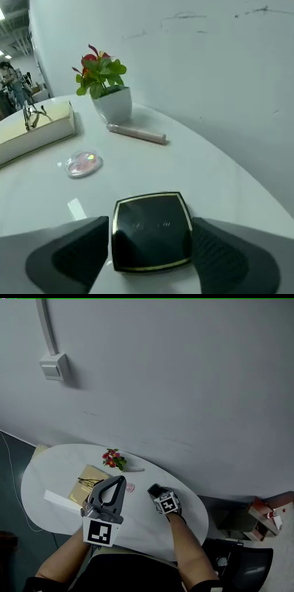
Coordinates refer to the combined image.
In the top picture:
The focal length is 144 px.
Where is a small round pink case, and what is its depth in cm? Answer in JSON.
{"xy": [83, 164], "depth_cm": 21.5}
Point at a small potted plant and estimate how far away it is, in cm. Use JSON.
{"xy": [103, 88], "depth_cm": 24.8}
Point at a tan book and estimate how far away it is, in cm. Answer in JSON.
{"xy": [27, 135], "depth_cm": 24.4}
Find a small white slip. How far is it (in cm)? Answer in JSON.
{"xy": [74, 209], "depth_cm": 15.2}
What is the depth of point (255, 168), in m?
0.193
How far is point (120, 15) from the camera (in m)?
0.262
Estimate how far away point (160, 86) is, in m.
0.284
